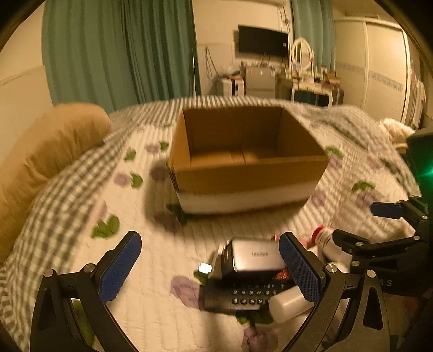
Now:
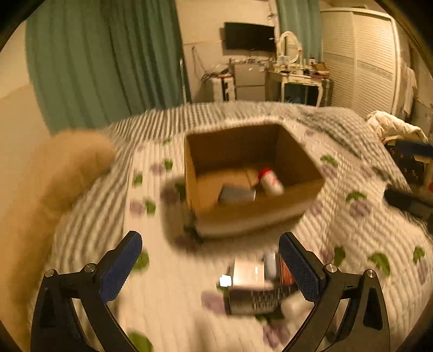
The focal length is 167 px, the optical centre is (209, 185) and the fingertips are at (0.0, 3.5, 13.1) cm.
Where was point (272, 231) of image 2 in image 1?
[267, 216]
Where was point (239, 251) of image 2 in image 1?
[226, 236]
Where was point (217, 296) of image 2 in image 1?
[192, 284]
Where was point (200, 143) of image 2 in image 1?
[197, 120]
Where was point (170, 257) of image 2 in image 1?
[145, 232]
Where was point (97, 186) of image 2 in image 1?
[87, 154]
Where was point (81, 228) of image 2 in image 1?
[61, 189]
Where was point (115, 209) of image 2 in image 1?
[100, 177]
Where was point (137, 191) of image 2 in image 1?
[127, 166]
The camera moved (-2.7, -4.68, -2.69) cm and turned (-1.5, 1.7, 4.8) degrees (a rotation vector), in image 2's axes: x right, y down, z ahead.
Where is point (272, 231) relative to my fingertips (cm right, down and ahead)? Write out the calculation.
Match in image 1: (267, 216)
Lens distortion: small
Corrected for the turn = (267, 216) rotated by (1.5, -1.7, -4.8) degrees = (263, 207)
Parallax in y = 207 - 231 = -24 px
Pixels from centre = 207 - 185 = 22 px
Depth = (focal length · move down - pixels from centre · move ahead) / parallax = (167 · (-4.68) - 22 · (-2.69)) / (-24) = (-781.56 - (-59.18)) / (-24) = -722.38 / (-24) = 30.1 cm
Right of the camera ≈ 12.3 cm
Down from the camera ≈ 9.0 cm
From the fingertips = (right, down, depth) - fingertips = (12.3, 9.0, 30.1) - (0.0, 3.5, 13.1) = (12.3, 5.5, 17.0) cm
Would the fingertips close on that exact spot? no
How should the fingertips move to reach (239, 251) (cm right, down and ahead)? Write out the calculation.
Match in image 1: (226, 236)
Lens distortion: too large to triangulate
Depth by eye ≈ 27.0 cm
Right of the camera ≈ 5.2 cm
Down from the camera ≈ 11.6 cm
From the fingertips = (right, down, depth) - fingertips = (5.2, 11.6, 27.0) - (0.0, 3.5, 13.1) = (5.2, 8.1, 13.9) cm
Would the fingertips close on that exact spot? no
